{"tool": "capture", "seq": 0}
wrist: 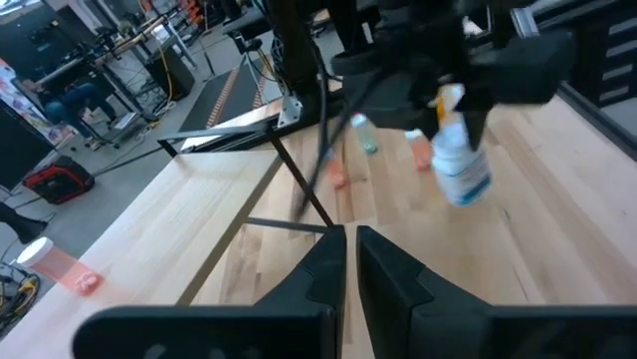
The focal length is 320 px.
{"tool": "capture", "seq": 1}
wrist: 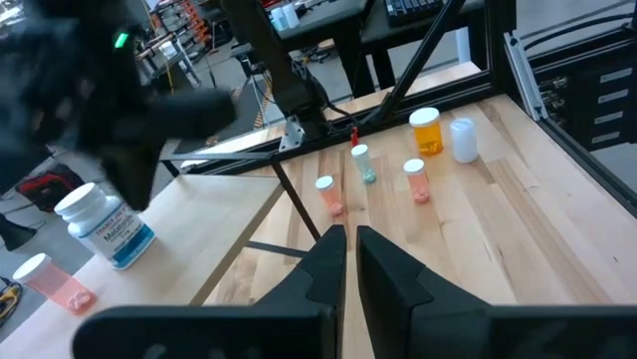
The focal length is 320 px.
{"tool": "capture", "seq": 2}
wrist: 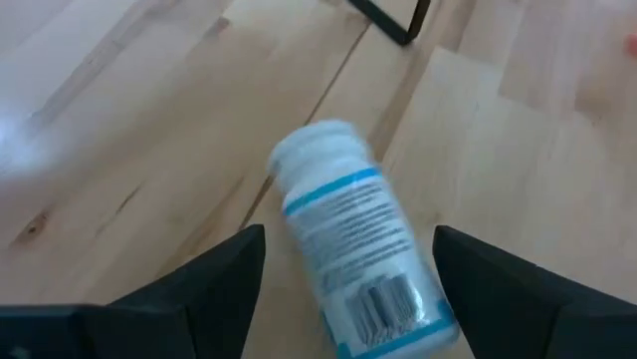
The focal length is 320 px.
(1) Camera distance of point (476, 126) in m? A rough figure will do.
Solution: 0.2
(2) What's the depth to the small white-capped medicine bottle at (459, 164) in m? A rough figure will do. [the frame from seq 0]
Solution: 0.3
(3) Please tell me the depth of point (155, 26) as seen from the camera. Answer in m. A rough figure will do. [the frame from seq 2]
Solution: 0.2
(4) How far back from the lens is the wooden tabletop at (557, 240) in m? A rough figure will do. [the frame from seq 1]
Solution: 0.3
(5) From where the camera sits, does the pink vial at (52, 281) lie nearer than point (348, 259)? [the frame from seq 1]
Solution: No.
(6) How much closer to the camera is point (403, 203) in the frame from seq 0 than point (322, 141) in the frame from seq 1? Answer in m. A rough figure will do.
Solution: 0.2
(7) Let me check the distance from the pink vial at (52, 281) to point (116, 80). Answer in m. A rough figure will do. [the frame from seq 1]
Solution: 0.2
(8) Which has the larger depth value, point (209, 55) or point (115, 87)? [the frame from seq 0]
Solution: point (209, 55)
